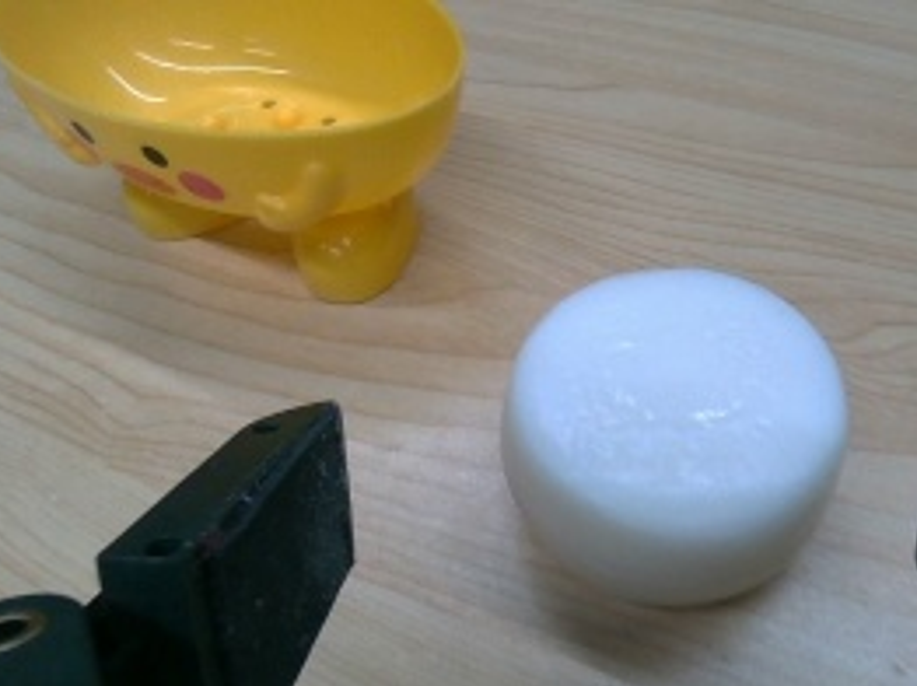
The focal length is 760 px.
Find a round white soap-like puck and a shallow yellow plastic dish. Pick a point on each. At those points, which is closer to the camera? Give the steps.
Round white soap-like puck: at (673, 421), depth ≈ 13.4 cm
Shallow yellow plastic dish: at (260, 110), depth ≈ 21.0 cm
Compare the depths: 13.4 < 21.0
Closer: round white soap-like puck
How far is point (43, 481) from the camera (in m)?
0.172
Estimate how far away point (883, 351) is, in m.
0.187
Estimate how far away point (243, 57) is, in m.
0.211
